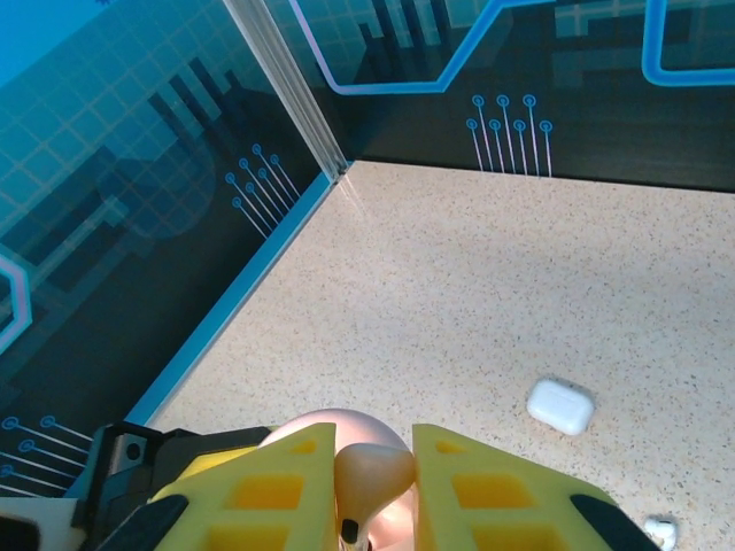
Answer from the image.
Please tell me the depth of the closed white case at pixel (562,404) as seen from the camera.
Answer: approximately 0.444 meters
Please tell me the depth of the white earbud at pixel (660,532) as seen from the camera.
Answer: approximately 0.365 meters
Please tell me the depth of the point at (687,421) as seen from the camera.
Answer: approximately 0.413 meters
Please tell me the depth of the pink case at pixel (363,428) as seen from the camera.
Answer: approximately 0.114 meters
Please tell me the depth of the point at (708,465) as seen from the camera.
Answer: approximately 0.387 meters
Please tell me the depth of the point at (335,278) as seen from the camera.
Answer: approximately 0.702 meters
